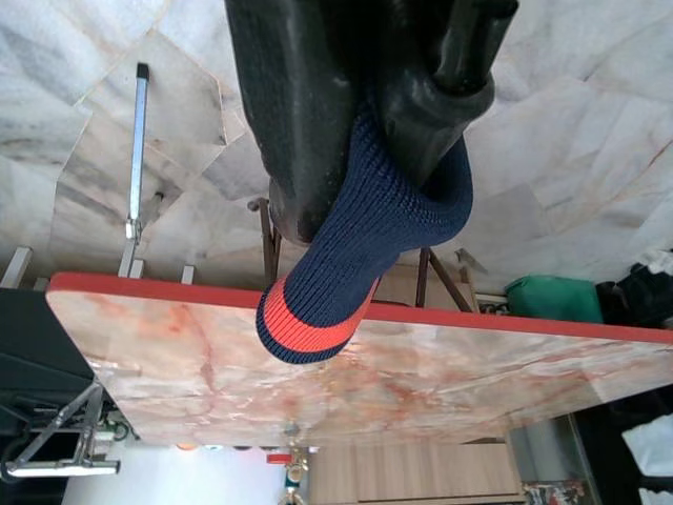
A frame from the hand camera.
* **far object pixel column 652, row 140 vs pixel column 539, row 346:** pixel column 652, row 140
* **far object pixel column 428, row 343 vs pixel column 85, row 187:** pixel column 85, row 187
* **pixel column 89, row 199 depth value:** 1.32 meters
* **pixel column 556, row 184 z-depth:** 1.30 meters
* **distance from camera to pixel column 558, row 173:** 1.26 meters
